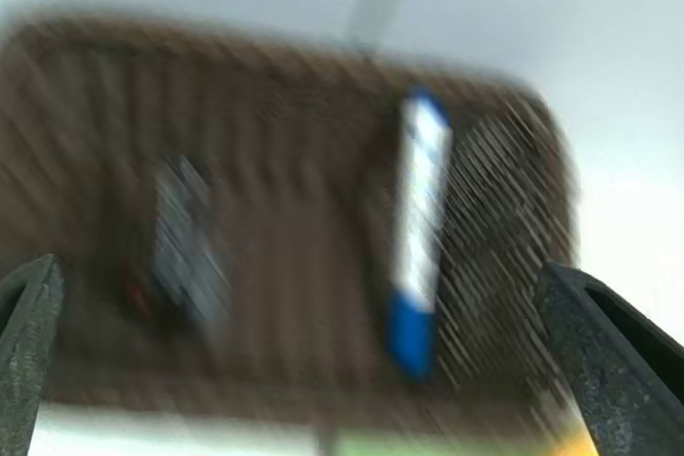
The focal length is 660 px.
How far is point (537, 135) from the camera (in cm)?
34.5
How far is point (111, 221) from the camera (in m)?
0.396
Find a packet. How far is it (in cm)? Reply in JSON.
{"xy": [187, 248], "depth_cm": 39.7}
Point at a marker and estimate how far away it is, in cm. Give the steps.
Location: (420, 224)
Endpoints: (410, 376), (429, 92)
Size in pixels = sqrt((429 - 410)^2 + (376 - 92)^2) = 285 px
Real size ≈ 16.0 cm
Distance from the camera = focal length * real size / size in pixels = 660 * 16.0 / 285 = 37.1 cm
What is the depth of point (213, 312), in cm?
38.7
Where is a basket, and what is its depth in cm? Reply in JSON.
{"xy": [519, 183], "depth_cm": 35.2}
